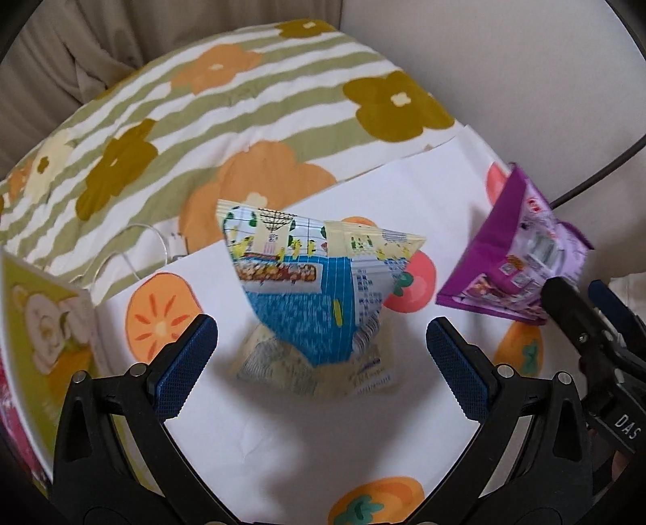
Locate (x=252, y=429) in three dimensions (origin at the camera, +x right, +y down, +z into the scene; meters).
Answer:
(-0.051, 0.131, 0.140)

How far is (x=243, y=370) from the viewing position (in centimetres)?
15.5

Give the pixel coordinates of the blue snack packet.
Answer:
(311, 279)

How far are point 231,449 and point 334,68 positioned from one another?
2.564ft

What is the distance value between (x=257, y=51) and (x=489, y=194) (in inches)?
30.35

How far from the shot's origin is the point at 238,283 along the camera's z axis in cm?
17.9

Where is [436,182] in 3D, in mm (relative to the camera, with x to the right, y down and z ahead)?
(113, -66, 224)

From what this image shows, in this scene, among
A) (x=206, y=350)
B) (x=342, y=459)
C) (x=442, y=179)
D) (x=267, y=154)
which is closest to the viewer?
(x=206, y=350)

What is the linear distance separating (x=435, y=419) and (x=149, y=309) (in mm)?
248

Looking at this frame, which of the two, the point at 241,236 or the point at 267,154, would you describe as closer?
the point at 241,236

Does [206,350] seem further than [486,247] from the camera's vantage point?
No

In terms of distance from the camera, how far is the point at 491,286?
0.148 meters

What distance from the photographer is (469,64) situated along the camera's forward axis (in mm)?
479

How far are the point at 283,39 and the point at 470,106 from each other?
0.649m

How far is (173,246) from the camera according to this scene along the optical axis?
0.365 m

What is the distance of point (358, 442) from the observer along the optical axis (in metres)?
0.141

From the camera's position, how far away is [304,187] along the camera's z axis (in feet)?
1.395

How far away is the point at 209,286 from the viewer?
0.578ft
